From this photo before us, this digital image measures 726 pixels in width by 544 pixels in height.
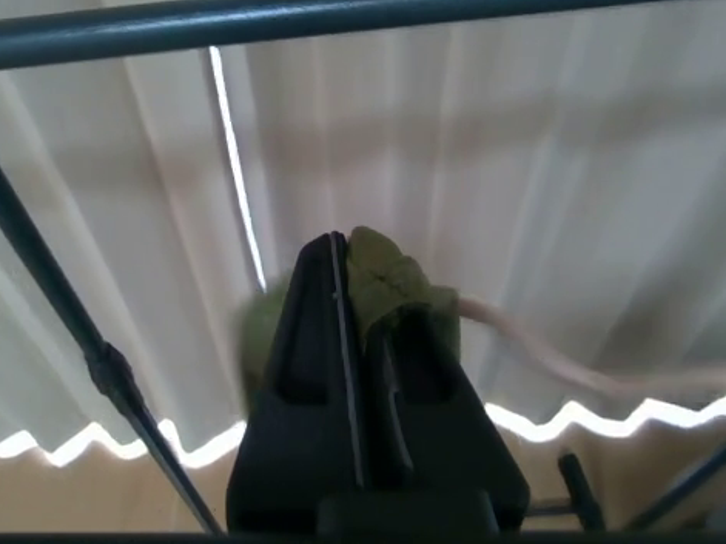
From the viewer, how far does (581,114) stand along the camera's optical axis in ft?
1.821

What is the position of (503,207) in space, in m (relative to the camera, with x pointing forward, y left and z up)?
(0.640, -0.172, 0.081)

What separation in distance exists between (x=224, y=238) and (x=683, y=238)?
0.612 meters

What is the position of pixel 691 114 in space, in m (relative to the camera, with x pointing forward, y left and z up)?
(0.568, -0.348, 0.168)

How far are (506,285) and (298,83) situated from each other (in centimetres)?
42.5

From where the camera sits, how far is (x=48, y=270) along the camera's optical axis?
0.323 metres

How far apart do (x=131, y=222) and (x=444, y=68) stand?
42.1cm

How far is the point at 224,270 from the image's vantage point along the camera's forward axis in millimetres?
692

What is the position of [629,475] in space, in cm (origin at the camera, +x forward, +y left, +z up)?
(115.1, -58.1, -44.8)

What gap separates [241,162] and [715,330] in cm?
82.0

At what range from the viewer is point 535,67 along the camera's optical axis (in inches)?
20.12

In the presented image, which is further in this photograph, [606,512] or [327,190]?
[606,512]

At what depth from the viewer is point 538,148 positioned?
583 millimetres

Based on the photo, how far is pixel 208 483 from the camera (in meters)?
1.116

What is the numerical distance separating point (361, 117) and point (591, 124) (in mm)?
248

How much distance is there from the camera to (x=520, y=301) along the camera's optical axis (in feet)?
2.563

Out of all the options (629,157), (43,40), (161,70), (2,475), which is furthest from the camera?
(2,475)

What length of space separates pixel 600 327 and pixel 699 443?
0.582m

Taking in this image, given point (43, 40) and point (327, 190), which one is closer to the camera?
point (43, 40)

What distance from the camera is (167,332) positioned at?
79.9cm

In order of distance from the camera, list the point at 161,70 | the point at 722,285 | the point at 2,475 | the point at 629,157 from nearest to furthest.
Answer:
1. the point at 161,70
2. the point at 629,157
3. the point at 722,285
4. the point at 2,475

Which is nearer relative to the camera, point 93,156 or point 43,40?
point 43,40

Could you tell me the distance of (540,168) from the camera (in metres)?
0.603
